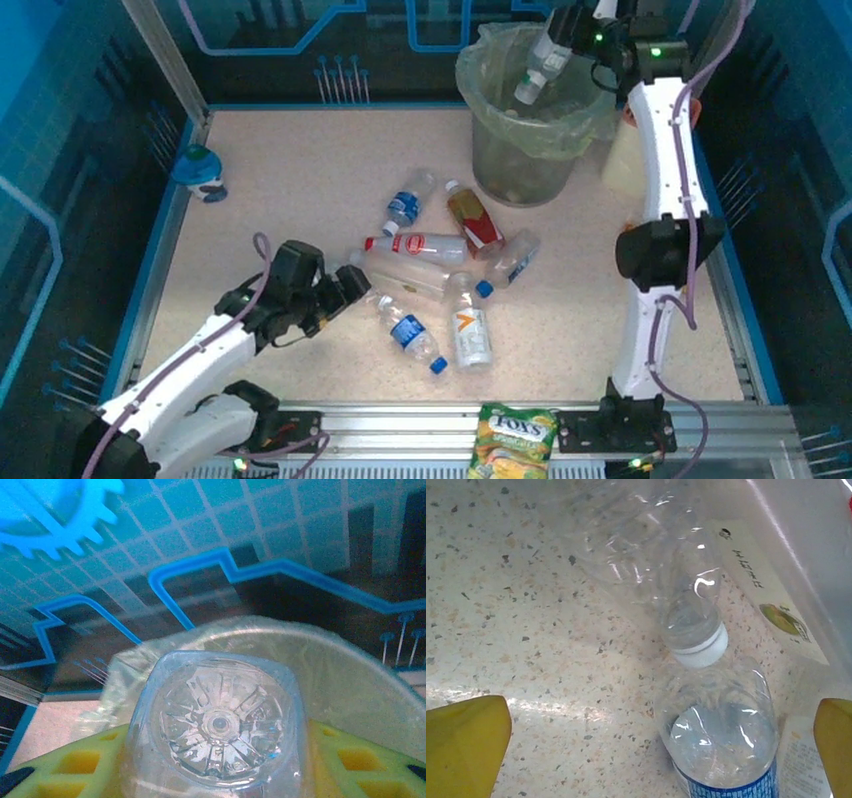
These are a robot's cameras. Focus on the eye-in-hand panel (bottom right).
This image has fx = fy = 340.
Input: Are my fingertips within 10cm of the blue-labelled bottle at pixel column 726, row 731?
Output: yes
